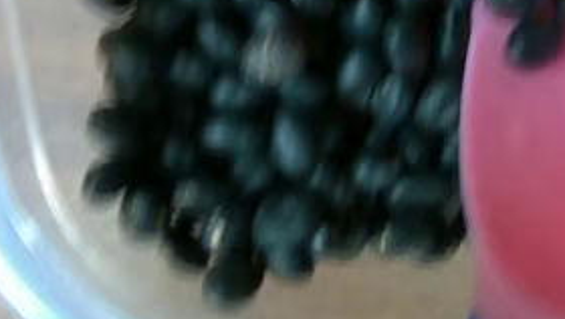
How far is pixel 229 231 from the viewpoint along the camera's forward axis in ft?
0.358

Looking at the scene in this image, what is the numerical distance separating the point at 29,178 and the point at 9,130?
14 mm

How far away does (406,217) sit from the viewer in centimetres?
10.7

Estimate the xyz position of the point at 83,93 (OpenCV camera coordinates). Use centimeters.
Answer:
(-4.7, -1.6, 17.2)

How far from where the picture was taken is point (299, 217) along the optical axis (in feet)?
0.352

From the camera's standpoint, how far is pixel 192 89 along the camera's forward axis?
0.340 feet

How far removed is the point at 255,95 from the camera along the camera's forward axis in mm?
101

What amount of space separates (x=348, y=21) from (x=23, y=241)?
0.134 meters

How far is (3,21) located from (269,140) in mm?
94

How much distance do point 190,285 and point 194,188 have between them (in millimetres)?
91

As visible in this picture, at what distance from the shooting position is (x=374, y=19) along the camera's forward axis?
0.314ft

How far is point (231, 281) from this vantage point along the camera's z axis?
111 mm

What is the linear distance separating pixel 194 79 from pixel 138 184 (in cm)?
1.9

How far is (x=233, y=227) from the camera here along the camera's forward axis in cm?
10.9

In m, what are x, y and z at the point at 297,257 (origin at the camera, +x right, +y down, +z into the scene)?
(0.003, 0.016, 0.110)

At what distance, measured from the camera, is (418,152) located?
4.05 inches

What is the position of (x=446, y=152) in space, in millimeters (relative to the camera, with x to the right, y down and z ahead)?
(26, -1, 101)
